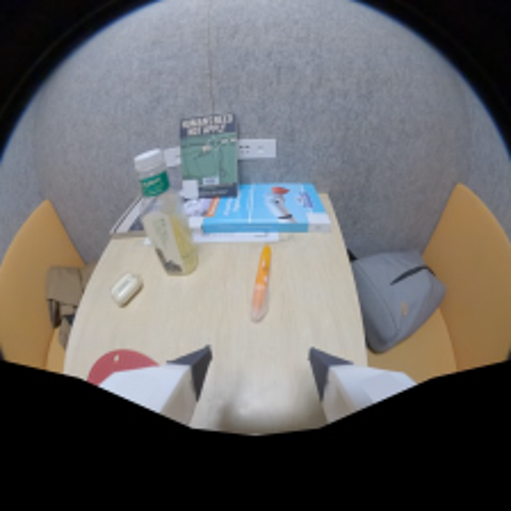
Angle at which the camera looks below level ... 44 degrees
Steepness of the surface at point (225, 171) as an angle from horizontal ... 74 degrees
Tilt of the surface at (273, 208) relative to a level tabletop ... 1 degree
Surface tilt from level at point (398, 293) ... 14 degrees
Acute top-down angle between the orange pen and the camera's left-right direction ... 83 degrees
